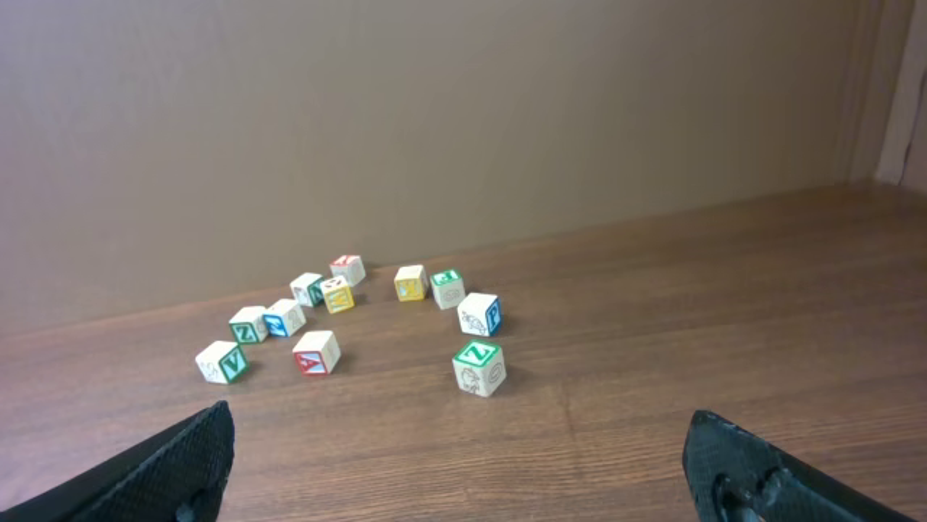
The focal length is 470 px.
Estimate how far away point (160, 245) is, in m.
0.633
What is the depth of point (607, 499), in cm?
27.9
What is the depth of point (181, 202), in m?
0.608
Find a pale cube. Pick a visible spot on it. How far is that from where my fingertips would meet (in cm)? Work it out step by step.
Where the fingertips would meet: pixel (457, 432), depth: about 9.5 cm
Pale cube: pixel (478, 360), depth: about 37.4 cm
Ahead = object depth - fingertip depth = 37.4 - 9.5 = 27.9 cm
Right of the fingertips: about 1.6 cm
Down from the fingertips: about 4.5 cm
Straight-line distance = sqrt(ahead^2 + right^2 + down^2) = sqrt(27.9^2 + 1.6^2 + 4.5^2) = 28.3 cm
